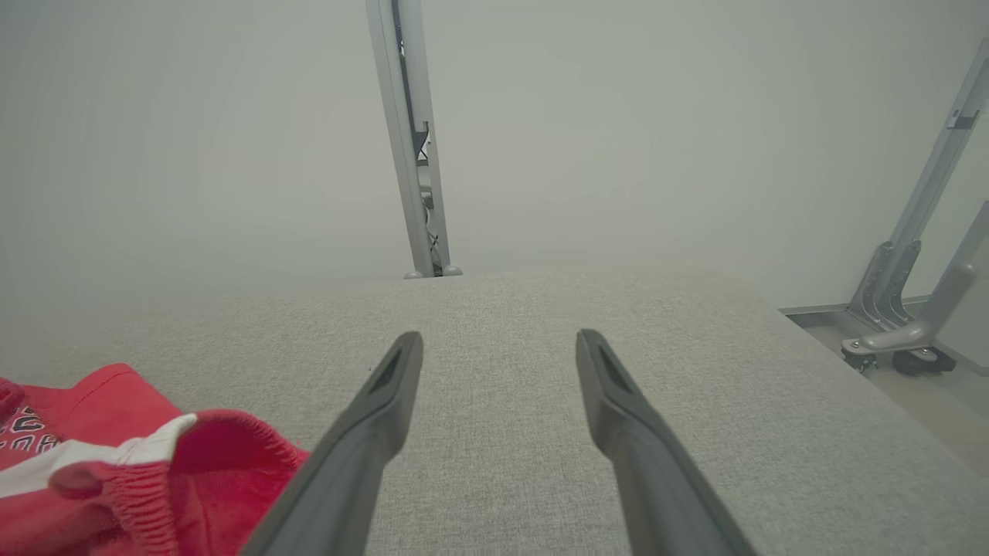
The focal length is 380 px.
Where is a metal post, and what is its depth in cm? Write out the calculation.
Location: (409, 154)
Endpoints: (390, 141), (435, 134)
Size in pixels = √((435 - 390)² + (141 - 134)²) = 46 px
Real size ≈ 7.6 cm
Distance from the camera = focal length × real size / size in pixels = 380 × 7.6 / 46 = 62.8 cm
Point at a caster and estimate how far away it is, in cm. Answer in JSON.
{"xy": [903, 347], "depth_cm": 71.7}
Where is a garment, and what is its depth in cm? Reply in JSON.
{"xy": [117, 462], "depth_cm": 12.2}
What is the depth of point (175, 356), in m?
0.317
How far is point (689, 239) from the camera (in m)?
0.759
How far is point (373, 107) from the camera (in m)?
0.604
